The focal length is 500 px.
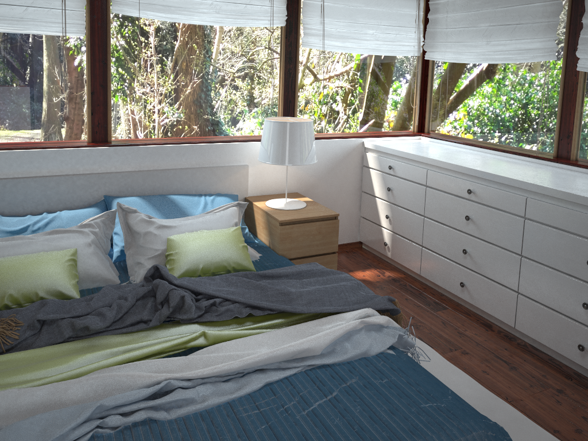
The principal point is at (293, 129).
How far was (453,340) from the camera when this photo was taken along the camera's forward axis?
2725 mm

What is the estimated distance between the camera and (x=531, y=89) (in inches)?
136

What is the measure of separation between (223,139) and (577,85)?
236cm

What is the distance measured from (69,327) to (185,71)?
1922 millimetres

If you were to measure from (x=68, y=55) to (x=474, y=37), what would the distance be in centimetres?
285

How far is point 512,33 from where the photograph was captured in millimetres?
3466

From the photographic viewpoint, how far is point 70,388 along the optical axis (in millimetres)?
1634

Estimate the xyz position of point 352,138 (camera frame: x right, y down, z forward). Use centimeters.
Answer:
(47, 7, 401)

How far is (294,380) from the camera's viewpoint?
6.01 ft

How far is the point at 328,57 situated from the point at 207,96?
3.39ft

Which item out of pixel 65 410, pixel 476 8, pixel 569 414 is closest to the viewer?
pixel 65 410

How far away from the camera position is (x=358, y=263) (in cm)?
377

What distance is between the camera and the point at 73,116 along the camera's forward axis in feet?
10.4

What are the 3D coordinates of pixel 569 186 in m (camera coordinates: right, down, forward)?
(1.43, 0.30, 2.59)

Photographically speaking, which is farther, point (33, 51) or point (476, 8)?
point (476, 8)

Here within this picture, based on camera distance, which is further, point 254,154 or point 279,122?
point 254,154

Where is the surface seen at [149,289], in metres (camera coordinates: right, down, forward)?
(-0.62, 0.69, 2.16)

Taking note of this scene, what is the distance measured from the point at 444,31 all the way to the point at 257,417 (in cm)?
328

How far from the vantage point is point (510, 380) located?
2.39 metres

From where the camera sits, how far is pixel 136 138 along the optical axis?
3.37m

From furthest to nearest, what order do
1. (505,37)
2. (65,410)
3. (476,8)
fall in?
(476,8)
(505,37)
(65,410)

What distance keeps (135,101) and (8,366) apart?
1898 mm

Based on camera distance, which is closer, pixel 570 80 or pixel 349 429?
pixel 349 429
